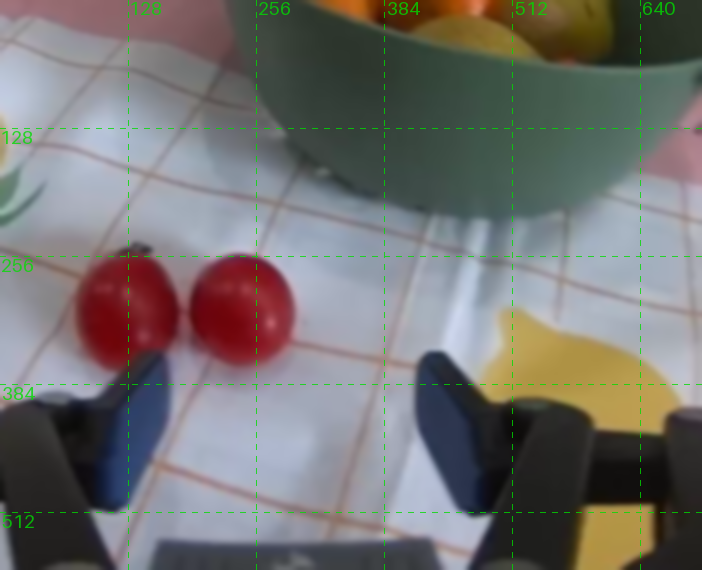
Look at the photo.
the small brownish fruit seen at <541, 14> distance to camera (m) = 0.245
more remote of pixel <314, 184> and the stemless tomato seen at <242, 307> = pixel <314, 184>
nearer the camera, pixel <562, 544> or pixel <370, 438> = pixel <562, 544>
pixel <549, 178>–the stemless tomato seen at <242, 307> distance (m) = 0.099
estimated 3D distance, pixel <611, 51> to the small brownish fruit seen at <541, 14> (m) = 0.064
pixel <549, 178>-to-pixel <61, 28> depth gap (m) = 0.083
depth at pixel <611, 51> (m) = 0.292
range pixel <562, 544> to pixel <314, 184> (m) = 0.202
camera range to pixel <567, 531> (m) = 0.069
